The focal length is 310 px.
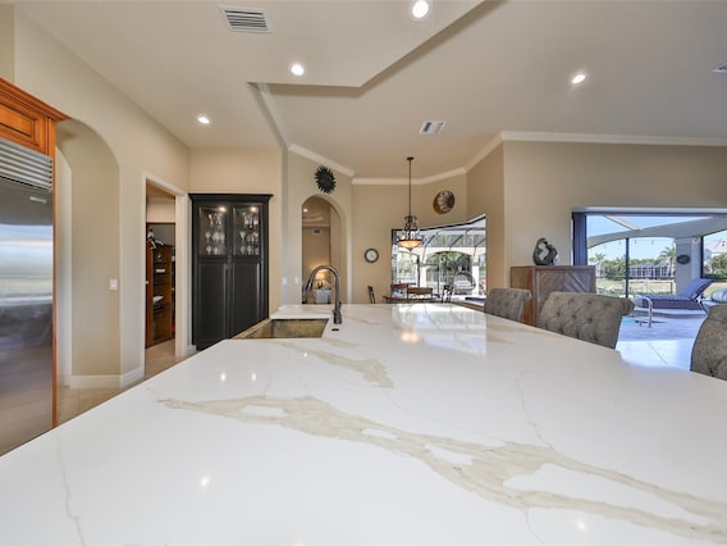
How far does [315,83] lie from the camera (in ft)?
8.86

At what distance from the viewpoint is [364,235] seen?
20.4ft

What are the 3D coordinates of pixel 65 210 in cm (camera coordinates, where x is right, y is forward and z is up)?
(-292, 297, 61)

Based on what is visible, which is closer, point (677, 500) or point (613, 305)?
point (677, 500)

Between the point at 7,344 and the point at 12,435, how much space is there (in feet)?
1.63

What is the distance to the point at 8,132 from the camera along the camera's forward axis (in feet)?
5.35

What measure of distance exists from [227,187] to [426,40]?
2974 mm

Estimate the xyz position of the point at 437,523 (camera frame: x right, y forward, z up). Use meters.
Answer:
(0.08, 0.35, -0.29)

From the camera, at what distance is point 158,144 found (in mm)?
3406

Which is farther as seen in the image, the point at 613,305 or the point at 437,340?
the point at 613,305

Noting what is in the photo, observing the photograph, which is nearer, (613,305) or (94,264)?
(613,305)

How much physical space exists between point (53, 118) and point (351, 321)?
2218mm

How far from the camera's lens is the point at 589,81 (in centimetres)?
307

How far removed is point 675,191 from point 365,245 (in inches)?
188

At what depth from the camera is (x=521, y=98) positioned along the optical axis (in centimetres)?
334

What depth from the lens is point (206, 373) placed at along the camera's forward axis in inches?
33.3

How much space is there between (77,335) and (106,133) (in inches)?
76.2

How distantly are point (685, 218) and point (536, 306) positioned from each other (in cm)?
344

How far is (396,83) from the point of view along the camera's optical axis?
3.06 m

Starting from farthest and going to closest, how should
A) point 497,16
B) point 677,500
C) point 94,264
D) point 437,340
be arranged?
point 94,264 → point 497,16 → point 437,340 → point 677,500

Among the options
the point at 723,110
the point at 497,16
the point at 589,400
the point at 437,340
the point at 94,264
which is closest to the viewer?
the point at 589,400

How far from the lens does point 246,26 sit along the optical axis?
2070 millimetres

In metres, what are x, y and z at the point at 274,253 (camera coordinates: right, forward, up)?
(-1.20, 4.10, 0.26)
